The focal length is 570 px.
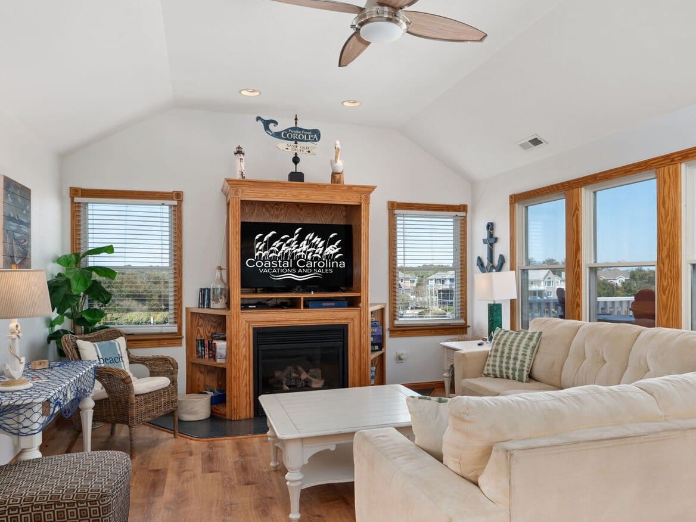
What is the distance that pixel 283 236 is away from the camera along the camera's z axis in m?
5.42

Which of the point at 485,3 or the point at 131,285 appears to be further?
the point at 131,285

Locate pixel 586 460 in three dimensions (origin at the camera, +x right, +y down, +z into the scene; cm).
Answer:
(63, 52, 145)

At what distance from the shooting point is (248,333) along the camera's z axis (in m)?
5.00

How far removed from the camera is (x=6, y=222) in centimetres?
368

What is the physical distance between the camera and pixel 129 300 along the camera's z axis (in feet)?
17.8

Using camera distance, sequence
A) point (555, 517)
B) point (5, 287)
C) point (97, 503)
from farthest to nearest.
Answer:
point (5, 287)
point (97, 503)
point (555, 517)

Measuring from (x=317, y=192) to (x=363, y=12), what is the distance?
2.66m

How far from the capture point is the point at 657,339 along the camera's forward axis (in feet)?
10.2

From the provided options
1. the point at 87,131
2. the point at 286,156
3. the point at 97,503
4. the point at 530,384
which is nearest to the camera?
the point at 97,503

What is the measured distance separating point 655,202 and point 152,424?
4.34 metres

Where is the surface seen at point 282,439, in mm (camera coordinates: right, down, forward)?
(-328, 910, 2918)

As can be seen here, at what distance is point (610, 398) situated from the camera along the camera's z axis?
159cm

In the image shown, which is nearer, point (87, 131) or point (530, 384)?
point (530, 384)

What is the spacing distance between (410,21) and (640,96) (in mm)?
1880

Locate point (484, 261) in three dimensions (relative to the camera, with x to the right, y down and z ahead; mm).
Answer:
(1468, 4, 6032)

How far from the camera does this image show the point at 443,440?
1711 mm

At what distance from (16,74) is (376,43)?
6.95ft

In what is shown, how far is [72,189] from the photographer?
207 inches

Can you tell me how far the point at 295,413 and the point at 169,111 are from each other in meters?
3.42

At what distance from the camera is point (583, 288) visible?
464cm

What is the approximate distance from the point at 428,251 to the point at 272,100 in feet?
7.59

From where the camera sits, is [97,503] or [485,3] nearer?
[97,503]
